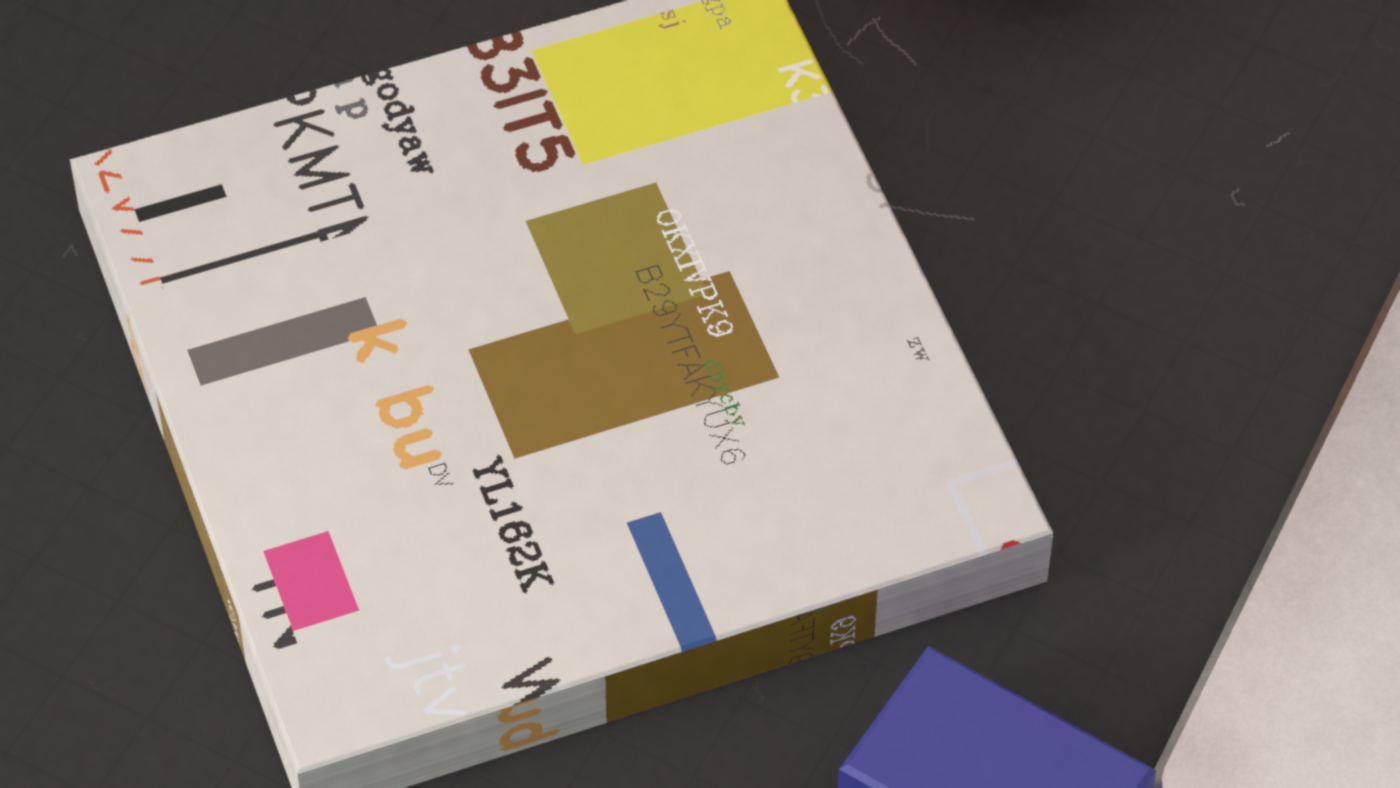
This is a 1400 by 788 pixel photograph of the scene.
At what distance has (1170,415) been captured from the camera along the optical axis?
94.9 centimetres

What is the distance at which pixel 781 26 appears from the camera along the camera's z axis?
985mm

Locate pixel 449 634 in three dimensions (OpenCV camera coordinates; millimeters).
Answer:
(-51, 49, 893)

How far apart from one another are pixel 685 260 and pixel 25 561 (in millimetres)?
155

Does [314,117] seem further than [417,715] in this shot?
Yes

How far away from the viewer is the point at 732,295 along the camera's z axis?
0.94m

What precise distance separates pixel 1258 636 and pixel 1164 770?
3.8 centimetres

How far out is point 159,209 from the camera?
955mm

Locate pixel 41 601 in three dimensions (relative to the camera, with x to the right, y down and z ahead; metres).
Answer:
(-0.138, 0.044, 0.921)

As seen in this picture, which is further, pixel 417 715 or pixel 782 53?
pixel 782 53

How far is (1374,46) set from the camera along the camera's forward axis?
3.308 ft

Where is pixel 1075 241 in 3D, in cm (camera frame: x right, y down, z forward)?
(8.4, -3.4, 97.6)

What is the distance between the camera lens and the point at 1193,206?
0.98 metres

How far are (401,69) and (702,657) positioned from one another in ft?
0.54

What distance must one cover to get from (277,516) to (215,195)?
0.281 feet

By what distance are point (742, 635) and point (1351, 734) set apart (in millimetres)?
125

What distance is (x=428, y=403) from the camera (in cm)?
92.6

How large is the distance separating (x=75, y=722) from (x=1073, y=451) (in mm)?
220

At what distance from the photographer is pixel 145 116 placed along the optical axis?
99.5 centimetres

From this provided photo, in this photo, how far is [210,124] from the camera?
968mm
